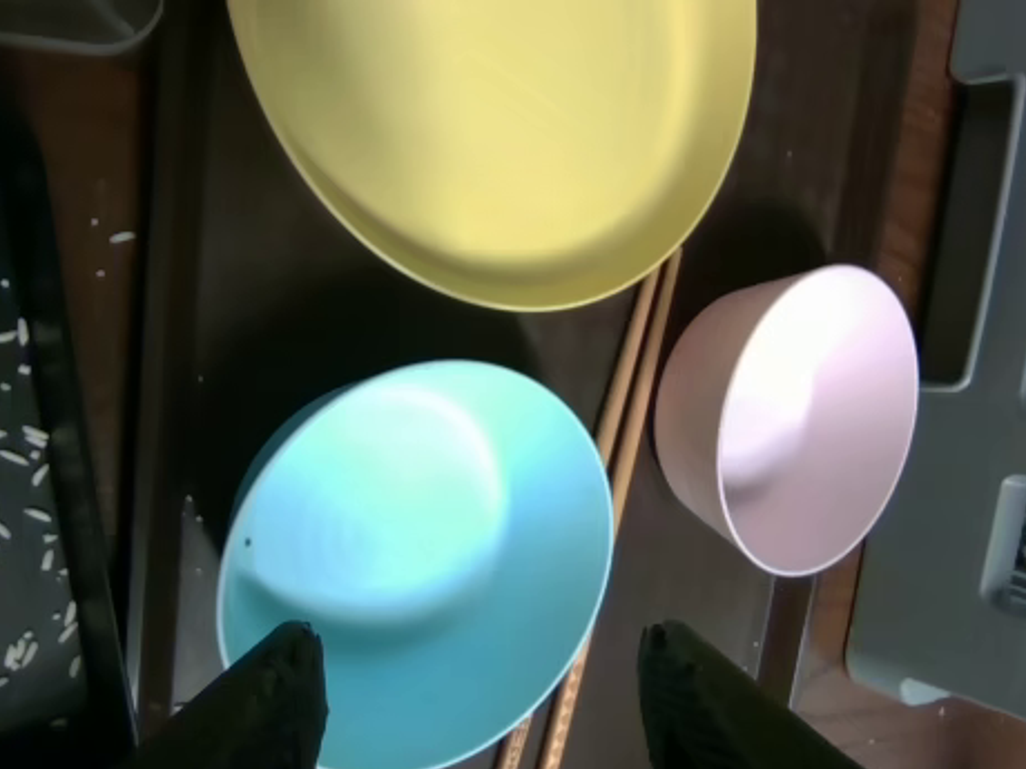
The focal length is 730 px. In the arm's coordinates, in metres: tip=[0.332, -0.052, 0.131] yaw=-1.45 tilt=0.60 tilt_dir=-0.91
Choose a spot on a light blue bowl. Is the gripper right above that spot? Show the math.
Light blue bowl: at (422, 536)
Spot straight below the gripper: (234, 451)
Offset right in the image ≈ 0.060 m
Offset up in the image ≈ -0.036 m
Image right, in the arm's axes = (cos(yaw), sin(yaw)) = (cos(-1.45), sin(-1.45)) = (0.121, -0.993)
Image up, in the arm's axes = (-sin(yaw), cos(yaw)) = (0.993, 0.121)
Move = offset right × image right + offset up × image up = 0.060 × (0.121, -0.993) + (-0.036) × (0.993, 0.121) = (-0.028, -0.064) m
Target = tip + move = (0.332, -0.052) + (-0.028, -0.064) = (0.304, -0.116) m
Length of the move = √((-0.028)² + (-0.064)²) = 0.070 m
Lined up (within 0.02 m)? 0.070 ≥ 0.02, so no
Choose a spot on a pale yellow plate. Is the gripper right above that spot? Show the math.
Pale yellow plate: at (507, 130)
Spot straight below the gripper: (234, 451)
Offset right in the image ≈ 0.090 m
Offset up in the image ≈ 0.099 m
Image right, in the arm's axes = (cos(yaw), sin(yaw)) = (cos(-1.45), sin(-1.45)) = (0.121, -0.993)
Image up, in the arm's axes = (-sin(yaw), cos(yaw)) = (0.993, 0.121)
Move = offset right × image right + offset up × image up = 0.090 × (0.121, -0.993) + 0.099 × (0.993, 0.121) = (0.109, -0.077) m
Target = tip + move = (0.332, -0.052) + (0.109, -0.077) = (0.441, -0.129) m
Length of the move = √(0.109² + (-0.077)²) = 0.133 m
Lined up (within 0.02 m)? 0.133 ≥ 0.02, so no
